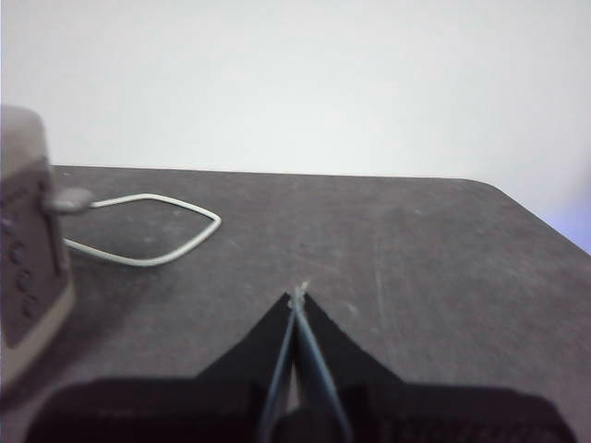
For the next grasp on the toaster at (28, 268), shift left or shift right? left
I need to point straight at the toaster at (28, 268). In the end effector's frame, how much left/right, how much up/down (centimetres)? left by 18.2 cm / down by 5.8 cm
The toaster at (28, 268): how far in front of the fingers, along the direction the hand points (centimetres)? 13.3 cm
